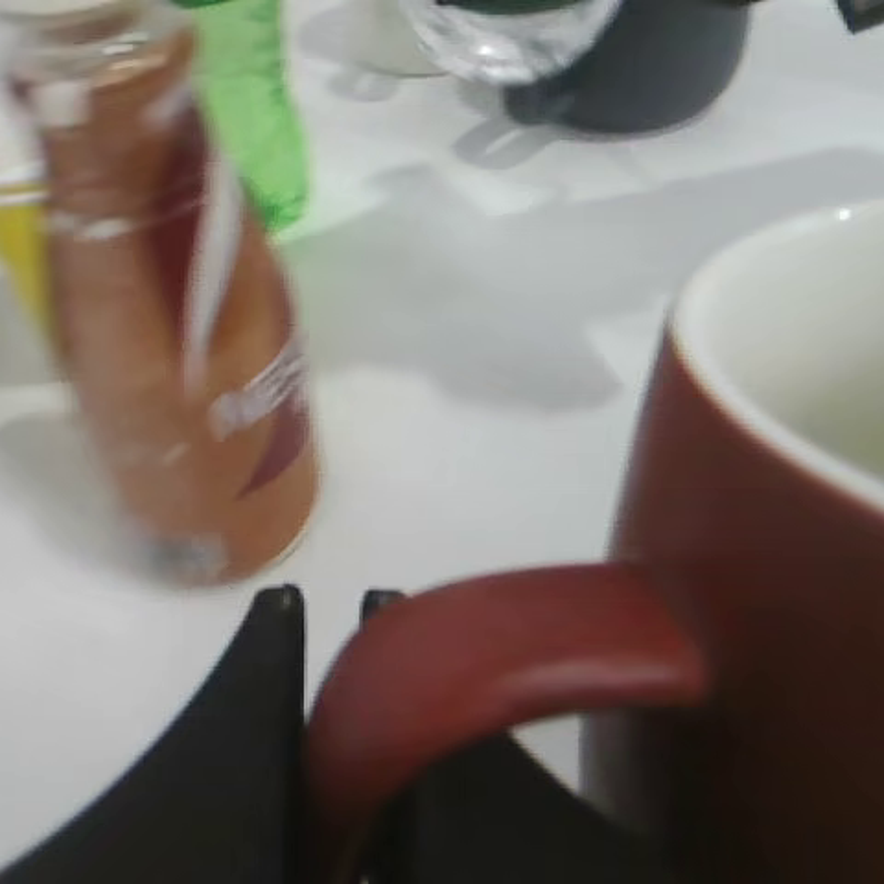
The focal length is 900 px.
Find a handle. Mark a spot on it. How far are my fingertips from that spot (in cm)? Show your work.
Where the fingertips would meet: at (330, 677), depth ~ 12.0 cm
Handle: at (466, 662), depth ~ 7.0 cm
Ahead = object depth - fingertip depth = 7.0 - 12.0 = -5.0 cm
Right of the fingertips ~ 0.9 cm
Down from the fingertips ~ -1.6 cm
Total distance = sqrt(ahead**2 + right**2 + down**2) = sqrt((-5.0)**2 + 0.9**2 + (-1.6)**2) = 5.3 cm
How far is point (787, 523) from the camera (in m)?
0.061
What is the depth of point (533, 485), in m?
0.245
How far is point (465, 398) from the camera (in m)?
0.274
